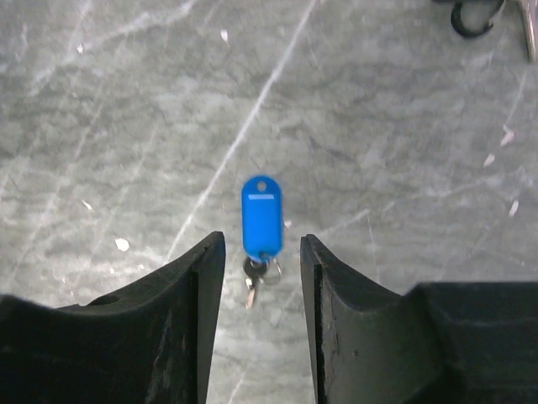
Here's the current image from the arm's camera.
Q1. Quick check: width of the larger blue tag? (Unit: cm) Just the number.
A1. 2.2

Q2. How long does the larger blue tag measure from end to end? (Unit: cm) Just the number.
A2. 4.8

